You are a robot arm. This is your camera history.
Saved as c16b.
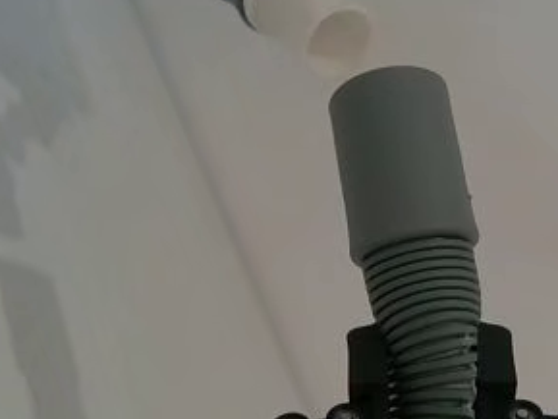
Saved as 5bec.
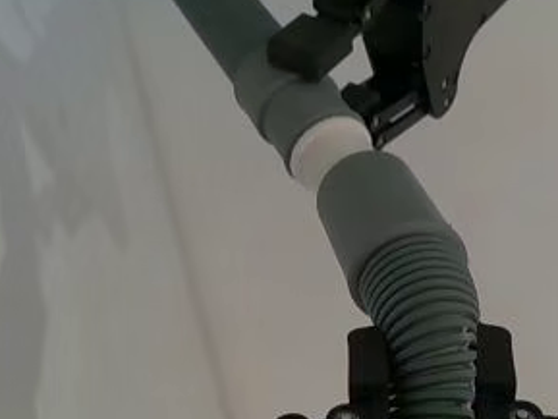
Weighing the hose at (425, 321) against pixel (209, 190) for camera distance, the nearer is the hose at (425, 321).
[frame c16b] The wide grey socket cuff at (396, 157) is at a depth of 170 millimetres.
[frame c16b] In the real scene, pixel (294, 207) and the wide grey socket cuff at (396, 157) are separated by 502 millimetres, point to point.
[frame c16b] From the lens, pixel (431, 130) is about 172 millimetres away.
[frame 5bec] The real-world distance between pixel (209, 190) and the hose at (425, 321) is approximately 680 millimetres.
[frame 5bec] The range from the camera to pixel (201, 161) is 857 millimetres.
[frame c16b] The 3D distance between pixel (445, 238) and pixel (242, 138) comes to 554 millimetres.
